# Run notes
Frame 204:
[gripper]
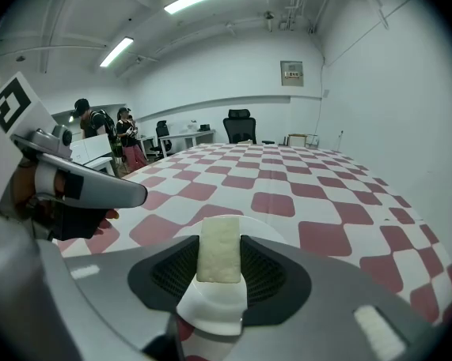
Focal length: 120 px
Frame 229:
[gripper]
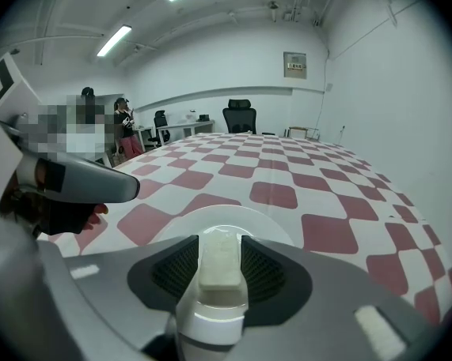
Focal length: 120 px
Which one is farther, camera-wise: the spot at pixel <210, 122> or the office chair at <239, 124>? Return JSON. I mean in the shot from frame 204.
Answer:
{"estimate": "spot at pixel <210, 122>"}
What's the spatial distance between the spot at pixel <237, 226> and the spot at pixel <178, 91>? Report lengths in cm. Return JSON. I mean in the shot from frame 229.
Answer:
{"estimate_cm": 354}
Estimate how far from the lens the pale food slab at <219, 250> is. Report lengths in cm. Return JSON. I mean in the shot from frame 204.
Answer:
{"estimate_cm": 9}
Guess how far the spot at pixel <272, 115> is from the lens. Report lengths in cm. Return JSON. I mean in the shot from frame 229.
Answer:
{"estimate_cm": 231}
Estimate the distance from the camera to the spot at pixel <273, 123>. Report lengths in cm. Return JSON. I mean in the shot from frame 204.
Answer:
{"estimate_cm": 240}
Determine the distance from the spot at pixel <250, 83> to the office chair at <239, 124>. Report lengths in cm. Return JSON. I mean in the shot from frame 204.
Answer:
{"estimate_cm": 128}
